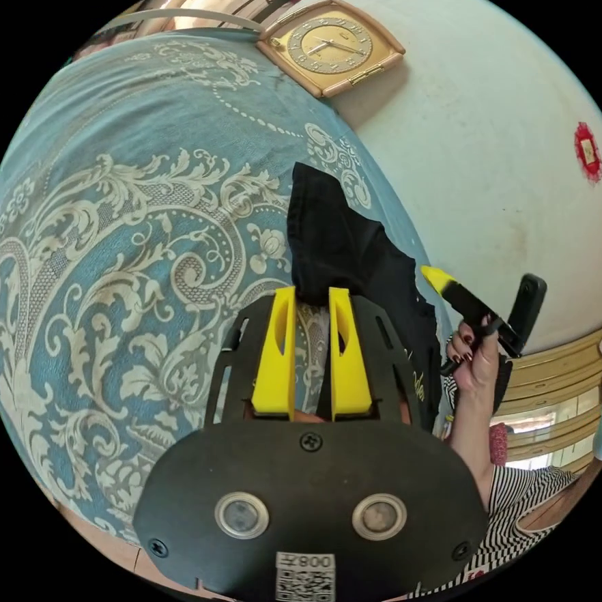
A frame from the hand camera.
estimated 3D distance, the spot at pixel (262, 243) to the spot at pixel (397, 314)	11.8 in
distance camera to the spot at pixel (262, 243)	7.5 in
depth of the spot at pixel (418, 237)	26.5 in
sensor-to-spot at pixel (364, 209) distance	14.8 in
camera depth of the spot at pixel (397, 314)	14.0 in
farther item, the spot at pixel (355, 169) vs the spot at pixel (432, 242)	the spot at pixel (432, 242)
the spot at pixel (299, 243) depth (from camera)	8.6 in
